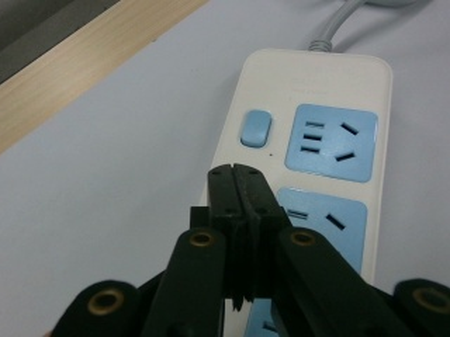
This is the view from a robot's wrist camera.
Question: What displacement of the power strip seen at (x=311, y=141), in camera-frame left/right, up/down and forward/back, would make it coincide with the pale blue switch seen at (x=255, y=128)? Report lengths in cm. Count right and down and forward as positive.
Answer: [-2.4, -0.6, 0.7]

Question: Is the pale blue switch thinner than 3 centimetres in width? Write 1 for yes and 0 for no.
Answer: 1

